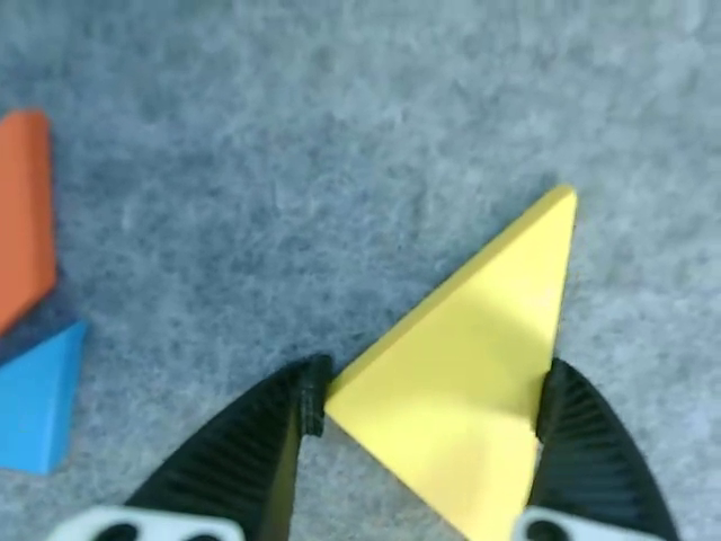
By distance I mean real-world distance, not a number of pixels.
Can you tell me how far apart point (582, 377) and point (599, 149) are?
47mm

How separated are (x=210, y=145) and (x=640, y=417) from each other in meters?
0.113

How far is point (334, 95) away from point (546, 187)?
4.6cm

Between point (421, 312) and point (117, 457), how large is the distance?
0.268 feet

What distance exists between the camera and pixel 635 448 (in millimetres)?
89

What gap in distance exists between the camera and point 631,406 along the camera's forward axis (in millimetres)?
119

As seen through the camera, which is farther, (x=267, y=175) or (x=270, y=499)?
(x=267, y=175)

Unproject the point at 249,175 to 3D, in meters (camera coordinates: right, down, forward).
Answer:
(-0.024, -0.019, 0.101)

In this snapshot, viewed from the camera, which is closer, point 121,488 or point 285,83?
point 285,83

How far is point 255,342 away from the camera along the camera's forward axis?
113 mm

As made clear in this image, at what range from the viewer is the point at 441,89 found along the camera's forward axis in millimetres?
96

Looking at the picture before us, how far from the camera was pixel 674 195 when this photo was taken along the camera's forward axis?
103 mm

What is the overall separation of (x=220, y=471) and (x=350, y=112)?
6.8cm

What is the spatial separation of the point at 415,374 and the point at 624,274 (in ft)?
0.163

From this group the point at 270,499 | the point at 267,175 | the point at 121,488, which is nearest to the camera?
the point at 270,499

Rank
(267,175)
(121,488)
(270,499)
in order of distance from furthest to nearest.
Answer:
(121,488) → (267,175) → (270,499)

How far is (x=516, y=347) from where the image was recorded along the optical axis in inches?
4.23

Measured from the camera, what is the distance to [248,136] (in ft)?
0.323

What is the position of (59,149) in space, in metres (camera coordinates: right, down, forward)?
(-0.061, -0.024, 0.099)

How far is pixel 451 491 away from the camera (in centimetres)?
11.8

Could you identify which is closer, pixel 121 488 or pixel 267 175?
pixel 267 175

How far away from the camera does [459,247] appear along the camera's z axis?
4.18 inches

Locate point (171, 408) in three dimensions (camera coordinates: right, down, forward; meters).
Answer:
(-0.046, 0.032, 0.118)
